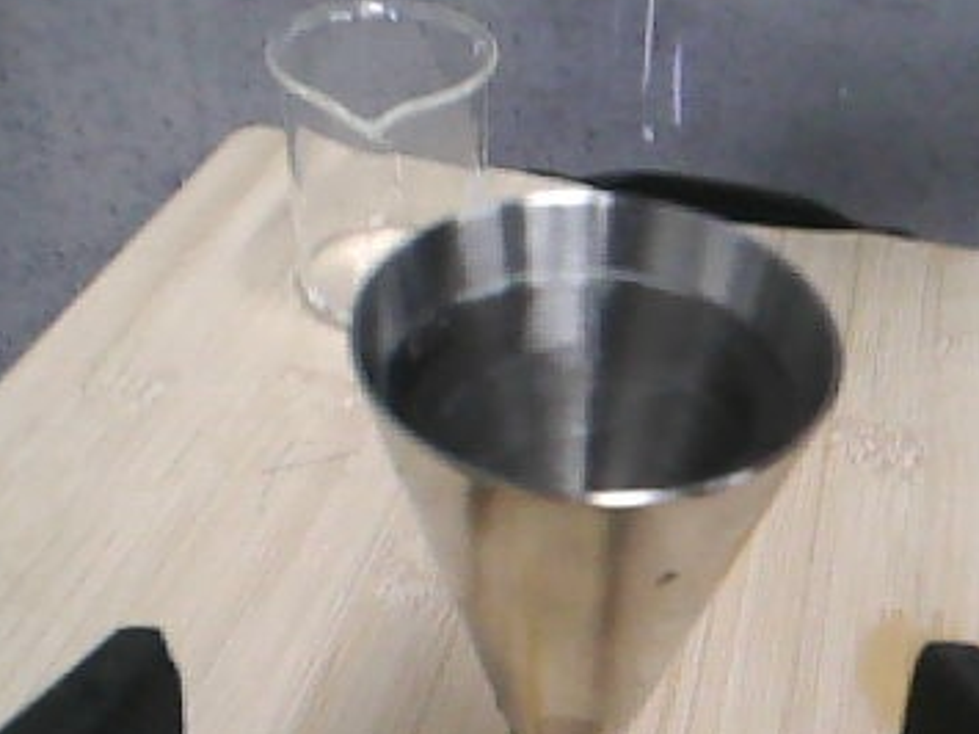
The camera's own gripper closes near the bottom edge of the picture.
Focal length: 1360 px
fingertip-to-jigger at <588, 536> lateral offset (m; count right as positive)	0.004
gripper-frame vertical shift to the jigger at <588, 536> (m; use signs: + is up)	0.014
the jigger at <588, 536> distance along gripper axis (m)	0.008
